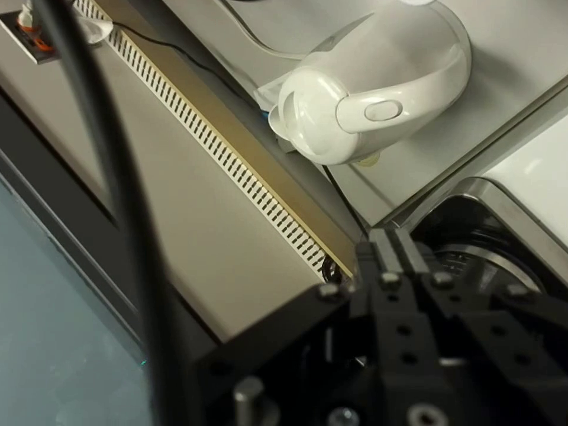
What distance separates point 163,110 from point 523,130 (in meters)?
0.598

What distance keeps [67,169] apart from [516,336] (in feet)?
2.336

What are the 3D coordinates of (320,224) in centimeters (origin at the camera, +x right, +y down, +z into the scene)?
(6.1, 1.9, 70.7)

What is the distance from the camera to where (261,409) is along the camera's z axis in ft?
0.286

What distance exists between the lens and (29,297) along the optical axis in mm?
655

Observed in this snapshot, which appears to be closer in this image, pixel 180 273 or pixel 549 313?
pixel 549 313

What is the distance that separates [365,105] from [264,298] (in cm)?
38.5

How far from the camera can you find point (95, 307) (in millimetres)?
673

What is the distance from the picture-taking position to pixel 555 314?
107 mm

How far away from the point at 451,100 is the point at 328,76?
12.2 cm

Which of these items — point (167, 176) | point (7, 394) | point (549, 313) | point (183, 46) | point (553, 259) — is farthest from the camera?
point (183, 46)

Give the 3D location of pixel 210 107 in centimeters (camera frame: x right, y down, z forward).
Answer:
(-12.4, -18.0, 75.5)

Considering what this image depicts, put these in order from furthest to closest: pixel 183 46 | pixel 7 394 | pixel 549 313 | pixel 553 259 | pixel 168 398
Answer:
pixel 183 46 → pixel 7 394 → pixel 553 259 → pixel 549 313 → pixel 168 398

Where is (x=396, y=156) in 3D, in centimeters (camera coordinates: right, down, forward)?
(17.9, -9.0, 68.0)

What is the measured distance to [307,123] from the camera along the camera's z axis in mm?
446

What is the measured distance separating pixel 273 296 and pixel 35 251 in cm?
36.4

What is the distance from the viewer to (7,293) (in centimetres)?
64.8

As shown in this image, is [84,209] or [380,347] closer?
[380,347]

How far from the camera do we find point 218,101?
77.6 centimetres

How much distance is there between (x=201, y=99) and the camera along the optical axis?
75.6 centimetres

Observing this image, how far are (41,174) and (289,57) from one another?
423mm

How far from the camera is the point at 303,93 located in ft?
1.438
